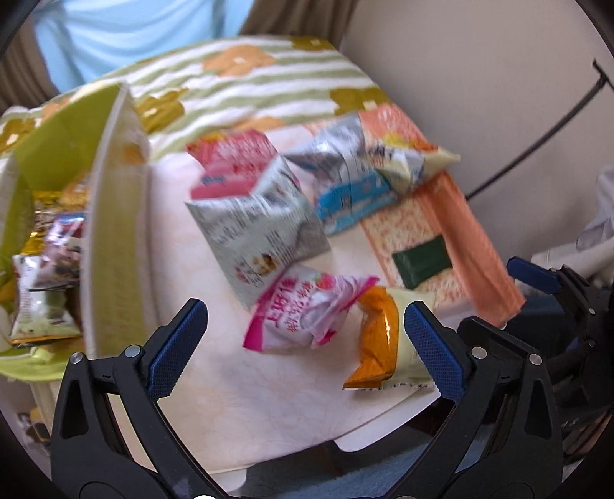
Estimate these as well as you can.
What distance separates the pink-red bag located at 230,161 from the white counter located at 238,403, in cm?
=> 25.4 cm.
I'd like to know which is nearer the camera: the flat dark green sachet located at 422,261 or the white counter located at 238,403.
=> The white counter.
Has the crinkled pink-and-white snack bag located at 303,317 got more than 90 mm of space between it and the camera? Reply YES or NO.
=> YES.
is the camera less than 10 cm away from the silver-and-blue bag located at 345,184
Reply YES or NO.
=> NO.
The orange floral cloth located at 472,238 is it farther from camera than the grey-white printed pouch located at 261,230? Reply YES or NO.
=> YES.
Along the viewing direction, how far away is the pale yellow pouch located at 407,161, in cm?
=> 26.1 cm.
